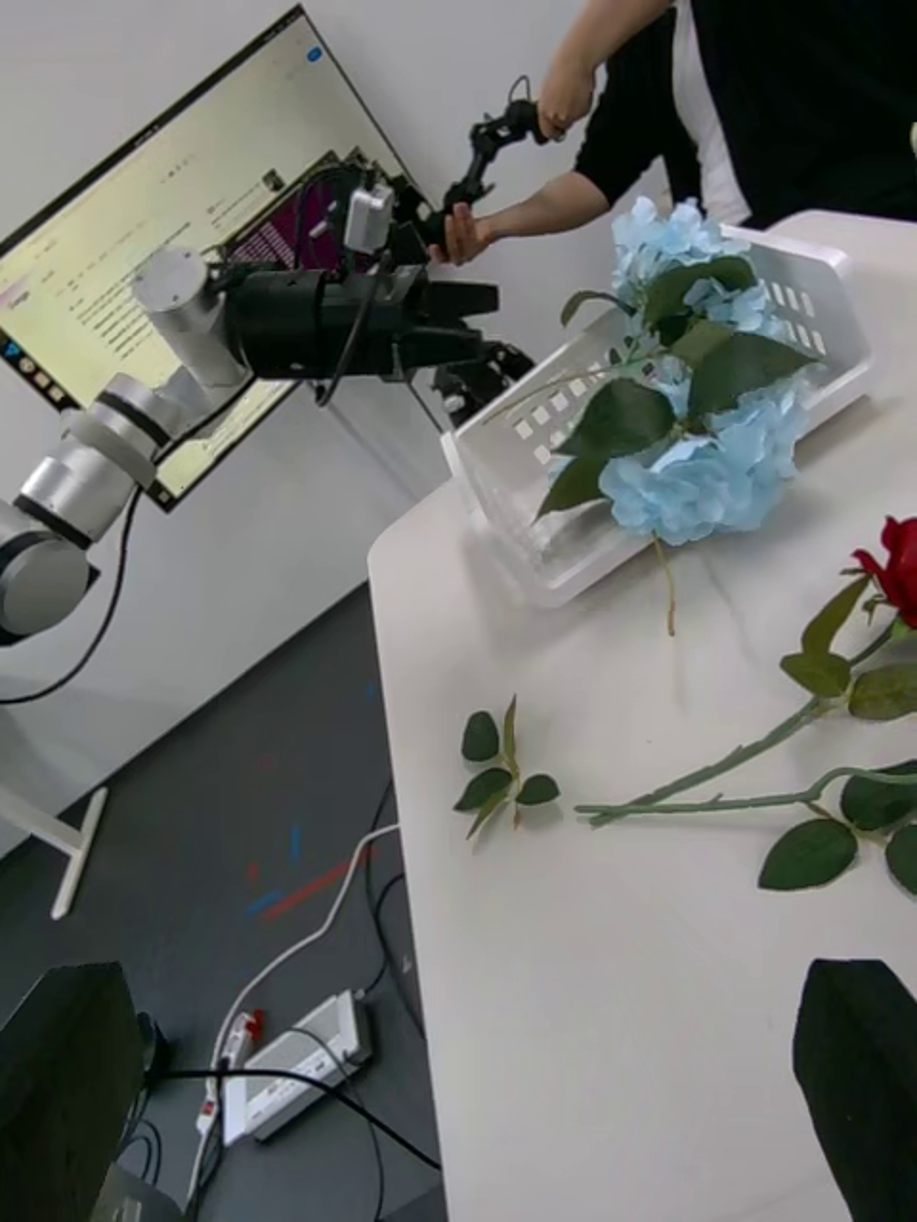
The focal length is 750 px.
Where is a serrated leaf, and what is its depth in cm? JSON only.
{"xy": [820, 850], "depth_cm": 41.7}
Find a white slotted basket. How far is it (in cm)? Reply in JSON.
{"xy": [505, 464], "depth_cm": 87.6}
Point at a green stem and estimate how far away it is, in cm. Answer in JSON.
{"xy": [816, 791], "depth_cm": 44.0}
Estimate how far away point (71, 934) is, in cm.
251.5
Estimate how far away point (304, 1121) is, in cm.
144.9
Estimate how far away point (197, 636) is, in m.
2.827
